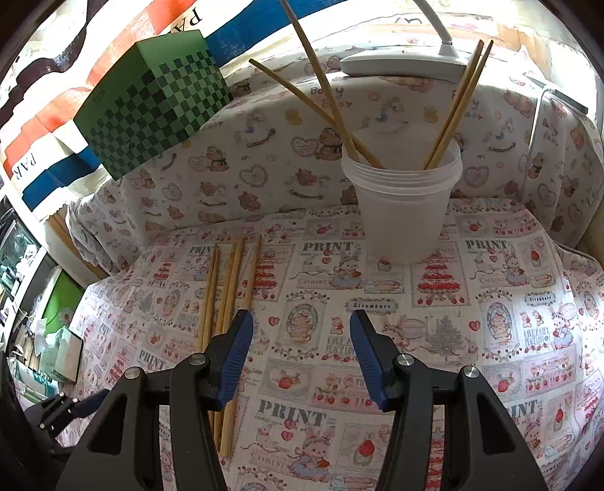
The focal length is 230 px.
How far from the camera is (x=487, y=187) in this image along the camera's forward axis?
20.6 cm

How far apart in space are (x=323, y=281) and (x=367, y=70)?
213 millimetres

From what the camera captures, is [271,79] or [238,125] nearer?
[238,125]

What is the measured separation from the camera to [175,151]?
0.235 meters

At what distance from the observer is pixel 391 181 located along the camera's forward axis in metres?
0.135

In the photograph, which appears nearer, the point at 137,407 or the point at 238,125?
the point at 137,407

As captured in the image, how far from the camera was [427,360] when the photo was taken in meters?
0.143

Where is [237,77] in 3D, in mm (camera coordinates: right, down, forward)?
(-93, -252, 250)

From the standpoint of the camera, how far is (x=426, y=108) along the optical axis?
160mm

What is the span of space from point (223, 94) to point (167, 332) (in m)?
0.318

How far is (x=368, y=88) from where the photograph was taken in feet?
0.530

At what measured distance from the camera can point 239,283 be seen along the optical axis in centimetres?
24.5

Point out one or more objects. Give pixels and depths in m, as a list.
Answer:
- translucent white plastic cup (404, 212): 0.152 m

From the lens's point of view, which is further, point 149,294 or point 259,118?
point 149,294

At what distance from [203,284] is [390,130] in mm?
267

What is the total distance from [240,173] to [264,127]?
2.82 inches

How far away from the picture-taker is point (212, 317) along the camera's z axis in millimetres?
225

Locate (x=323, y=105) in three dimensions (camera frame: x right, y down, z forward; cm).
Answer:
(2.0, -13.8, 18.2)
